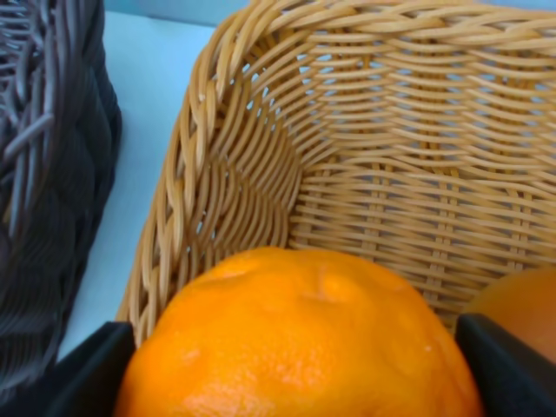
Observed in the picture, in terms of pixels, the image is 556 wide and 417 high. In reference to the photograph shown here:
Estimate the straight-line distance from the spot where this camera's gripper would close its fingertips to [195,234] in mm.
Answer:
60

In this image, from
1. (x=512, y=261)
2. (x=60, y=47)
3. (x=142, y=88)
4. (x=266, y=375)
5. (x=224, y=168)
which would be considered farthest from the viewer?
(x=142, y=88)

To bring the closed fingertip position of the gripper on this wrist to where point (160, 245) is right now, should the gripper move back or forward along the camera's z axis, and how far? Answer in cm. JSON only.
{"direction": "forward", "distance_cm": 4.0}

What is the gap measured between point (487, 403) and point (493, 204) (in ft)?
0.35

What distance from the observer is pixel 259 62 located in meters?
0.18

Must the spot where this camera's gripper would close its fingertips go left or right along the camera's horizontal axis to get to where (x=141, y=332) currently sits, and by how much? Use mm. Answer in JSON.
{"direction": "left", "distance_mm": 44}

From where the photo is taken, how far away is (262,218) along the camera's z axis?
19.9cm

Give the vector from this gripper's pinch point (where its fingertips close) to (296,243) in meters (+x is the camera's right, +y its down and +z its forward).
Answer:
(0.003, -0.018, 0.094)

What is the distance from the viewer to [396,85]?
0.19 m

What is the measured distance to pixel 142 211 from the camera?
0.24 metres

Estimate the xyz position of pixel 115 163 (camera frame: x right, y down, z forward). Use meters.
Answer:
(-0.074, -0.023, 0.243)

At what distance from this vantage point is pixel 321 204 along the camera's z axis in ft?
0.71

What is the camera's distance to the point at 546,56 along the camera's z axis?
0.16 meters

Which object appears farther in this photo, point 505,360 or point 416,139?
point 416,139

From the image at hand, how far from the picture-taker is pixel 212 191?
17.2cm

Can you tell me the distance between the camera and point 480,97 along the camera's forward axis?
0.18m

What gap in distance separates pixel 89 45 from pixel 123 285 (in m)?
0.11

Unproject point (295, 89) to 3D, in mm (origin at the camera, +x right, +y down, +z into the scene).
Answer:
(7, -45, 191)

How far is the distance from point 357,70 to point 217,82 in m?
0.05

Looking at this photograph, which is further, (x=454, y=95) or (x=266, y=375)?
(x=454, y=95)

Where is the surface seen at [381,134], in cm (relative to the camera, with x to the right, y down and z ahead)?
(4.1, -3.0, 20.4)

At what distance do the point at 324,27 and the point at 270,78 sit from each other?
25mm

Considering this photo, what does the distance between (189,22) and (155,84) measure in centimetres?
3.6

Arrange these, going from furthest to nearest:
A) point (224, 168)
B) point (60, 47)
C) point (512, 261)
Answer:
point (512, 261), point (224, 168), point (60, 47)

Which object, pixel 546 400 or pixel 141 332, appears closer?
pixel 546 400

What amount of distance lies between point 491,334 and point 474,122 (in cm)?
10.2

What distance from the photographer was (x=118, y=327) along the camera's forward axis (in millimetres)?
113
